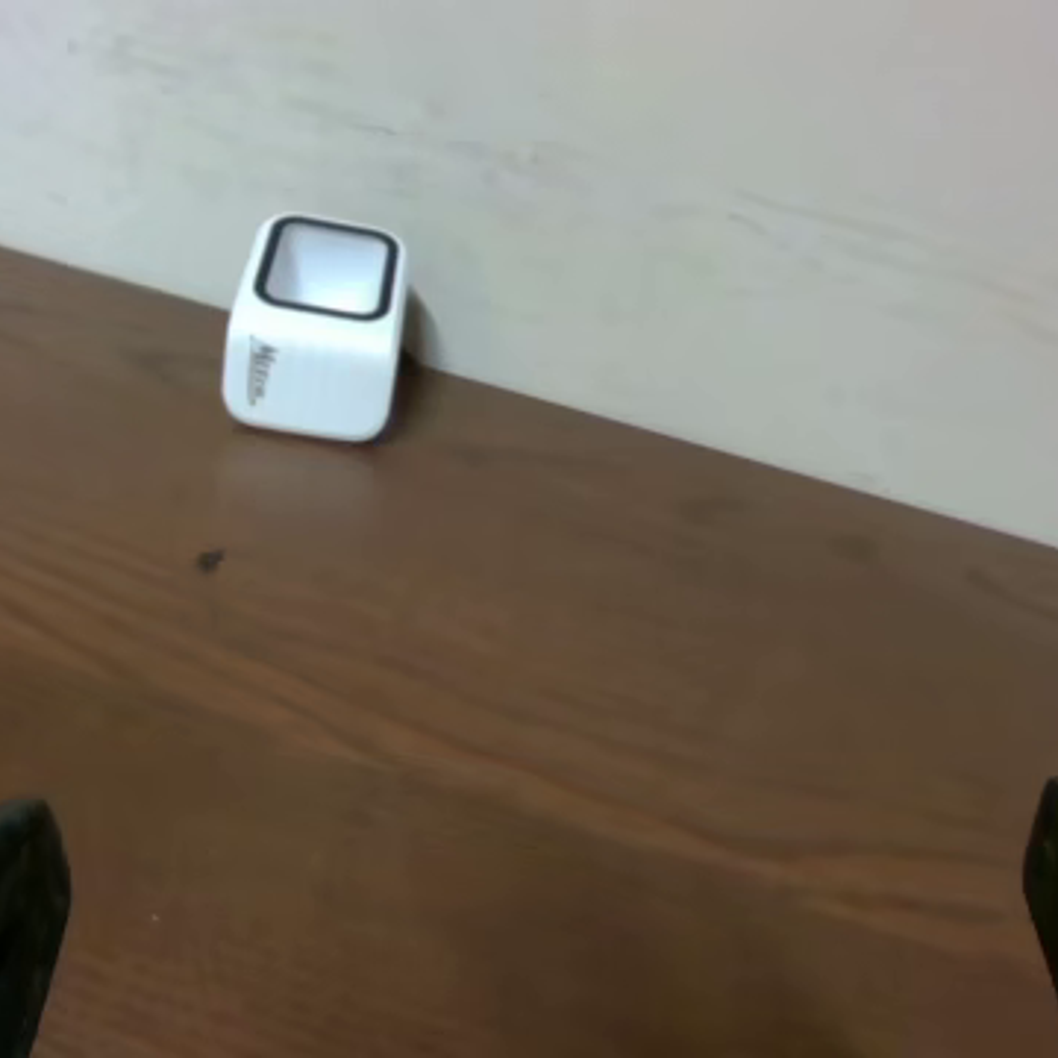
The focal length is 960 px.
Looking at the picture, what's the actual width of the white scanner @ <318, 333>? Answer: Just about 8.9 cm.
